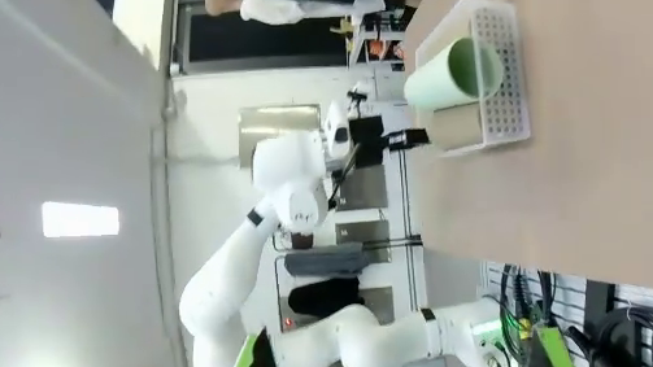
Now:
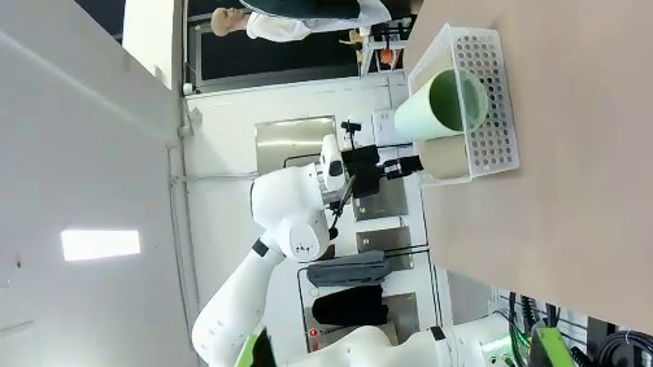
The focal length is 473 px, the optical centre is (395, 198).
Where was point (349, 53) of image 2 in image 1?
[339, 43]
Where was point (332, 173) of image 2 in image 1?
[338, 139]
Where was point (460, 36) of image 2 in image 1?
[479, 7]
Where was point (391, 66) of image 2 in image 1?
[380, 57]
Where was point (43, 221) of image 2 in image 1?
[25, 193]
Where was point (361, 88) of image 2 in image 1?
[348, 79]
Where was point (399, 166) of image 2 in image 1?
[404, 138]
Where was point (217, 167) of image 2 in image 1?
[199, 151]
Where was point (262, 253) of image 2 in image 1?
[257, 222]
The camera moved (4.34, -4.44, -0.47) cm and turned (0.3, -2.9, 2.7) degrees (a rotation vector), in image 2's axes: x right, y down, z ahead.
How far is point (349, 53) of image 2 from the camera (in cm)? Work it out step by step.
Same point in image 1: (339, 43)
Lens distortion: too large to triangulate
Depth ~ 451.1 cm
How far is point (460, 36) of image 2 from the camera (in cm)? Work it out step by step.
Same point in image 1: (479, 7)
Lens distortion: too large to triangulate
Depth ~ 58.3 cm
